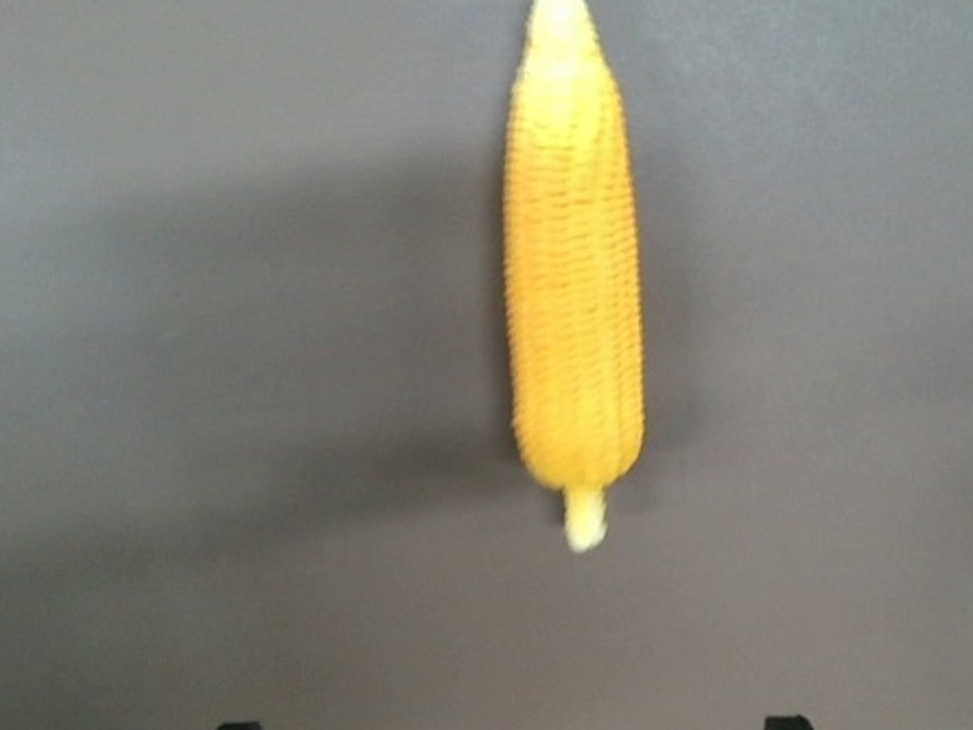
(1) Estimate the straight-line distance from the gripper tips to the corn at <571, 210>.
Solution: I'd put it at 177 mm.
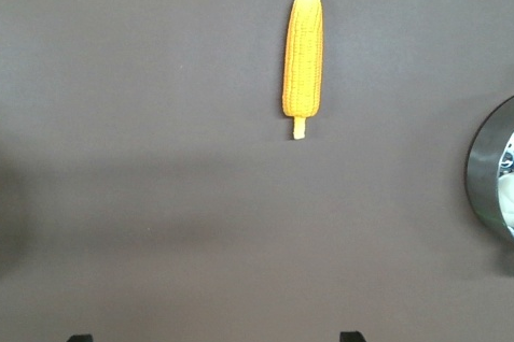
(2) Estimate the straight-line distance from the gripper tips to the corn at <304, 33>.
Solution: I'd put it at 448 mm.
